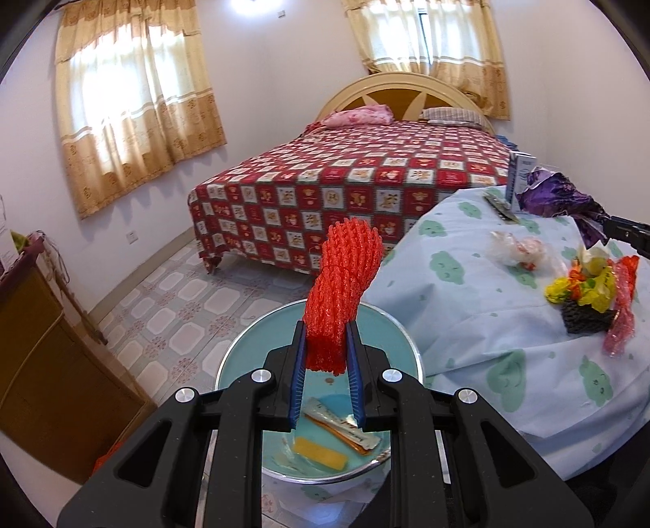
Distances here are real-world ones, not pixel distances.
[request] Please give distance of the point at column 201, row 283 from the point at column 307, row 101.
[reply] 2402mm
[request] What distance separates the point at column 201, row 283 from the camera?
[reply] 1488mm
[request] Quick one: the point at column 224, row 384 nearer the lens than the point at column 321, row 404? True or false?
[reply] True
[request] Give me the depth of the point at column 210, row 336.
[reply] 1106mm
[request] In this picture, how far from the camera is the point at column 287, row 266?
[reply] 1179mm
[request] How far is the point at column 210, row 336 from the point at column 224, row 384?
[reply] 999mm
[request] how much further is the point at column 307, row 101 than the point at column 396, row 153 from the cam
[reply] 1650mm
